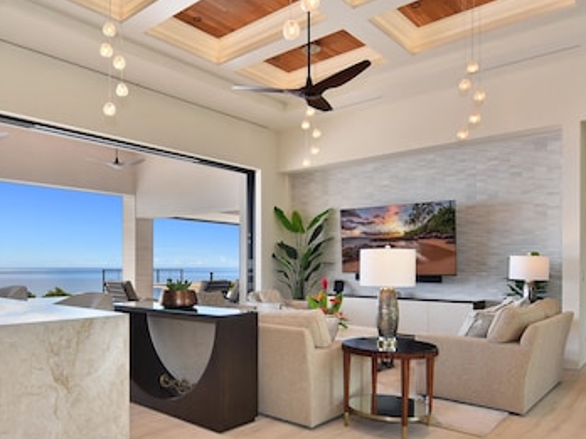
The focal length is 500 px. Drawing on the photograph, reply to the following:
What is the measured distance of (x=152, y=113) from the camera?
20.2 feet

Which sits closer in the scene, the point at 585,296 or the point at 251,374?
the point at 251,374

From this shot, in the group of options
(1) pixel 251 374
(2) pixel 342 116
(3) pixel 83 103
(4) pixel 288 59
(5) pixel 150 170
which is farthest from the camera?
(5) pixel 150 170

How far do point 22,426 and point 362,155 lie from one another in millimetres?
6489

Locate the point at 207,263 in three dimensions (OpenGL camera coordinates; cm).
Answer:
(-249, -128, -1402)

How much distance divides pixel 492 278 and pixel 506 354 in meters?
2.92

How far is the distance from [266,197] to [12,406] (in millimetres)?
6823

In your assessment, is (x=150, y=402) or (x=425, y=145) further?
(x=425, y=145)

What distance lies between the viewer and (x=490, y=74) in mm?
6462

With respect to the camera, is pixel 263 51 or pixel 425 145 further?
pixel 425 145

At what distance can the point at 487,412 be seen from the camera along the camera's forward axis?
12.9ft

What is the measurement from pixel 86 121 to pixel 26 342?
4437 millimetres

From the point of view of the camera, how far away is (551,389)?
479 centimetres

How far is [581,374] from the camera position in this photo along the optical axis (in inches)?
218

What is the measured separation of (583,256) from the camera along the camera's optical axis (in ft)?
19.9

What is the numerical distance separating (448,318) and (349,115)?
3211 mm

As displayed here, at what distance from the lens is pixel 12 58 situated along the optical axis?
478 centimetres

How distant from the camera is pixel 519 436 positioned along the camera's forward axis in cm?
345

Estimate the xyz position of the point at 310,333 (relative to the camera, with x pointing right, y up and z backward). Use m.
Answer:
(0.11, -0.83, -3.53)

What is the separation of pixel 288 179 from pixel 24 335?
734 cm

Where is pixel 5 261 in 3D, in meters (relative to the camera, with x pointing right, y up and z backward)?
(-7.11, -1.03, -11.46)

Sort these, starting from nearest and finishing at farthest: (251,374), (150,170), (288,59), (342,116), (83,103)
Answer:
(251,374) → (83,103) → (288,59) → (342,116) → (150,170)

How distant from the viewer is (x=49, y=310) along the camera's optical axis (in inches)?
66.9
